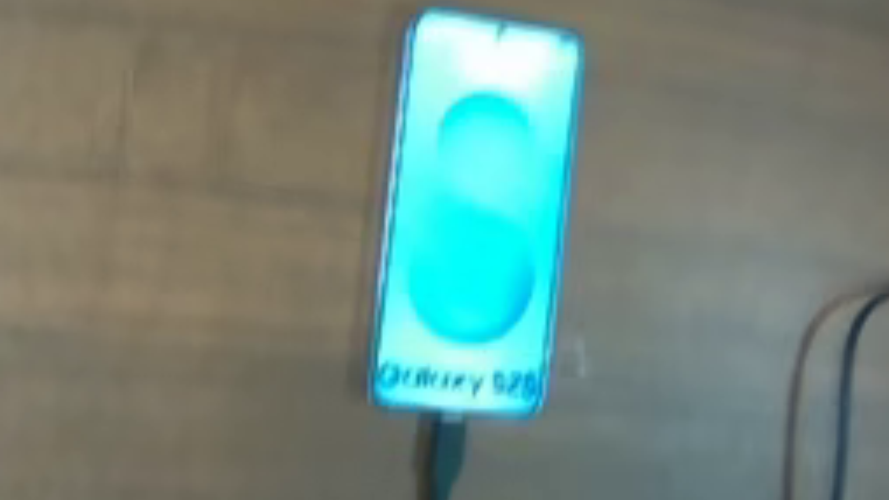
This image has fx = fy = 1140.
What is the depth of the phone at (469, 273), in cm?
42.4
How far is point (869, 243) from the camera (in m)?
0.482
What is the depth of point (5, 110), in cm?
38.2
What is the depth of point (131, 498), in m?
0.398
